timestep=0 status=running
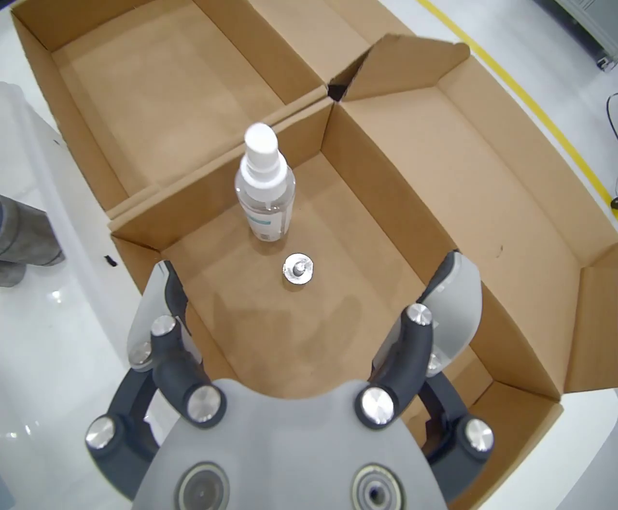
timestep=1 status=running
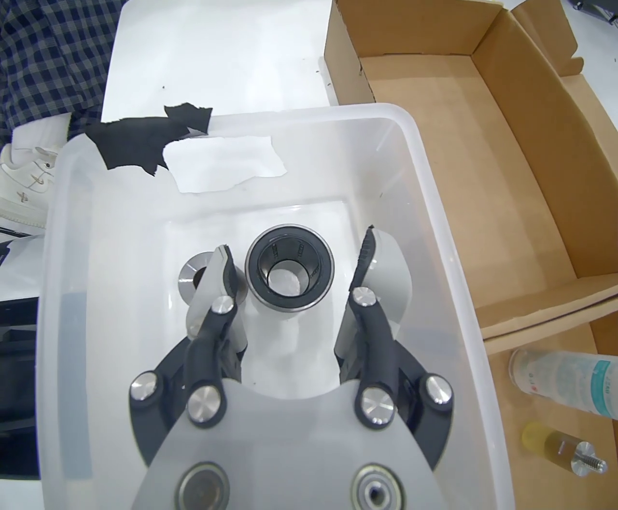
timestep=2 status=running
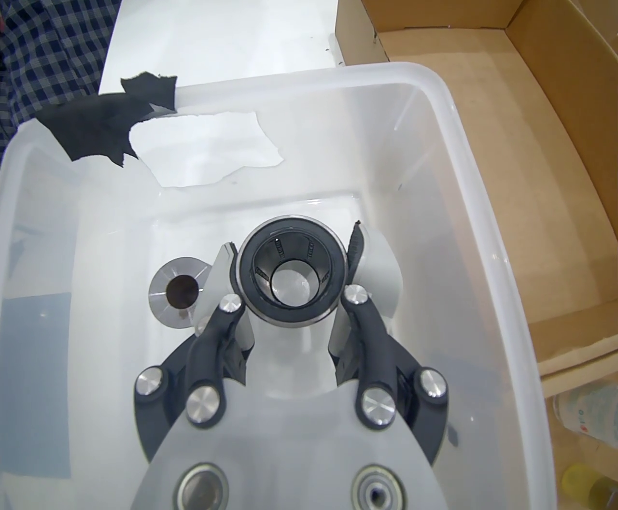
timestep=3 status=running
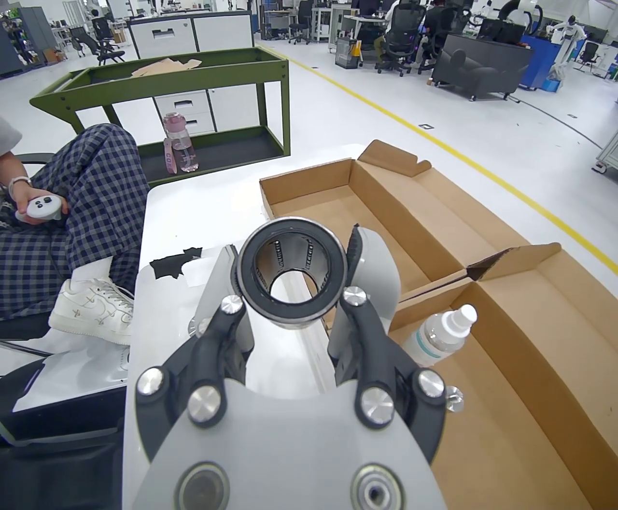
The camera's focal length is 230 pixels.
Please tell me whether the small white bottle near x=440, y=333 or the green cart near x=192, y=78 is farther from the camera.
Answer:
the green cart
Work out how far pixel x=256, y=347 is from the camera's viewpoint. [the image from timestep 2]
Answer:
approx. 163 mm
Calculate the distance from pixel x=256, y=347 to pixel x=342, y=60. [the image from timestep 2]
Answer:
approx. 276 mm
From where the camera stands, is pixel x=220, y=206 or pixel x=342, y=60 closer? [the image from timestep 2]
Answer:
pixel x=220, y=206
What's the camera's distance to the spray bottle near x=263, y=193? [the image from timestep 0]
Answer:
approx. 133 mm
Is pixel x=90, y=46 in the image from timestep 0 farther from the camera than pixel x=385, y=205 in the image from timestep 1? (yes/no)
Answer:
yes
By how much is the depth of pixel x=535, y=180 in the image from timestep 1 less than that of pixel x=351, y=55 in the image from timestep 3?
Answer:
3529 mm
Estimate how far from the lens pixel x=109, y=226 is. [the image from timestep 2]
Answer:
approx. 175 mm
